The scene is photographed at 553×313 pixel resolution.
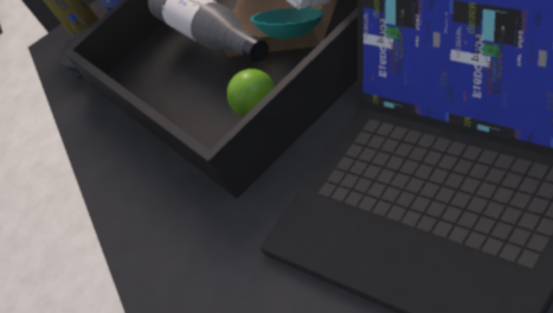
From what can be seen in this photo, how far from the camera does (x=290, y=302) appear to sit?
1.00 meters

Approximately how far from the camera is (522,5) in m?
0.93

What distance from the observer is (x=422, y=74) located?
1039 millimetres

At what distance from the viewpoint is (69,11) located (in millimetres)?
1468

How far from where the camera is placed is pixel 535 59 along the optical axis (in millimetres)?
937

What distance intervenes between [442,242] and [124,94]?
487 mm

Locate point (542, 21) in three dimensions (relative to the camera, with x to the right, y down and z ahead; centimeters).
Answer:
(25.7, -13.0, 92.0)

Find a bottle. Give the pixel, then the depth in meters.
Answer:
(204, 20), 1.232 meters

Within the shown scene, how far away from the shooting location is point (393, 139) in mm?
1062

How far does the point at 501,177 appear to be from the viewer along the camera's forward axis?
3.168 ft

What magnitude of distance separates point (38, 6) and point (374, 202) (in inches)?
45.05

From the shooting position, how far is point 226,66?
129.2 centimetres

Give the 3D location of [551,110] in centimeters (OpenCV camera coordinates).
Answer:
(27.0, -4.5, 94.2)
